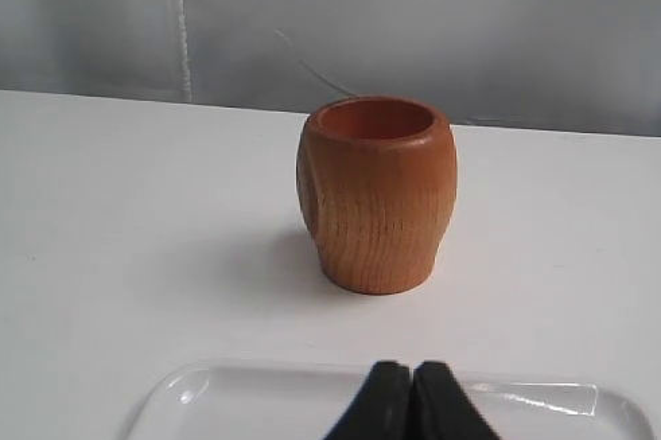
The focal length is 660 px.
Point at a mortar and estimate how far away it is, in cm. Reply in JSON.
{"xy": [377, 194], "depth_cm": 39.0}
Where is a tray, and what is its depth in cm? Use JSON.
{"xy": [564, 432], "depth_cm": 34.9}
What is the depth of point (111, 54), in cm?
75.6
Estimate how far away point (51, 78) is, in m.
0.773
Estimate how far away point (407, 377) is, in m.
0.109
